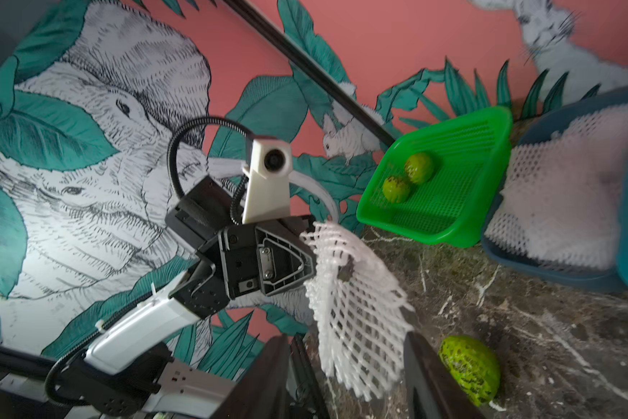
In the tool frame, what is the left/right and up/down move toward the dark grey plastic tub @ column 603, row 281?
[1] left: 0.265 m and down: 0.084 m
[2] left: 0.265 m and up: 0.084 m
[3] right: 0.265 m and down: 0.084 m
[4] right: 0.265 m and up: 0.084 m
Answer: 3
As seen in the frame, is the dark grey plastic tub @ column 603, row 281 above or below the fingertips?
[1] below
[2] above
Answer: 2
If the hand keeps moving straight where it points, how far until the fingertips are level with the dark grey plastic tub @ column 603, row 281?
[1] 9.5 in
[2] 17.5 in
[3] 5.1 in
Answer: 3
